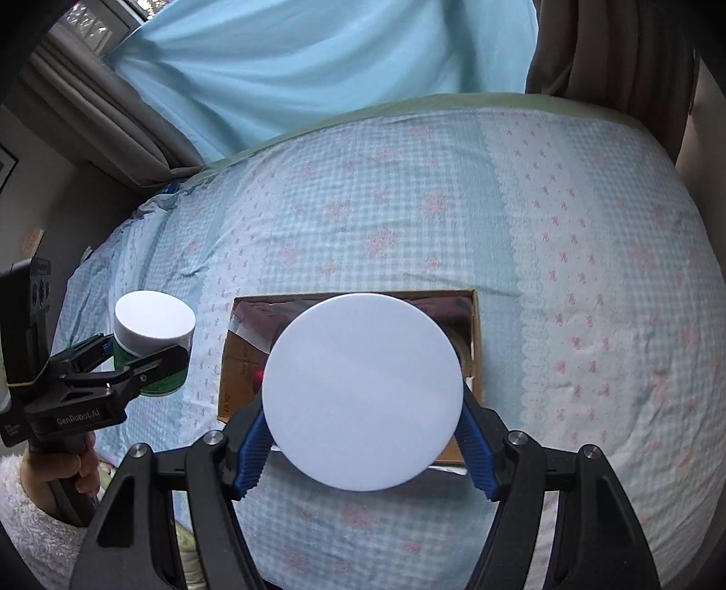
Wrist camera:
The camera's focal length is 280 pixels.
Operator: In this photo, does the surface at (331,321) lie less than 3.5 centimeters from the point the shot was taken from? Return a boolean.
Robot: False
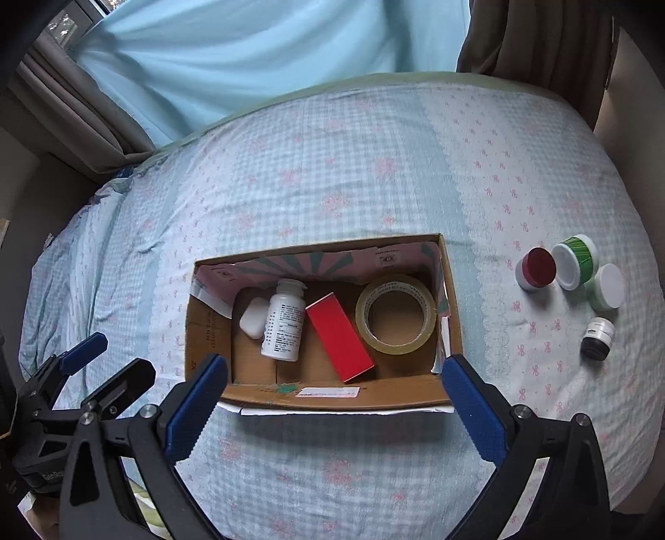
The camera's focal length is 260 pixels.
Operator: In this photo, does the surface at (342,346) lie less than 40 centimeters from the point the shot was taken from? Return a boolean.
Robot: True
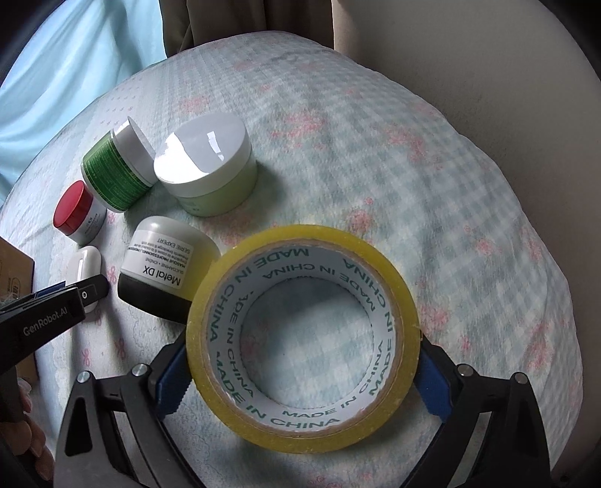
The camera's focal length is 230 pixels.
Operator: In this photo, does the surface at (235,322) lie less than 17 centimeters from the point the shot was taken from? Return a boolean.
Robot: True
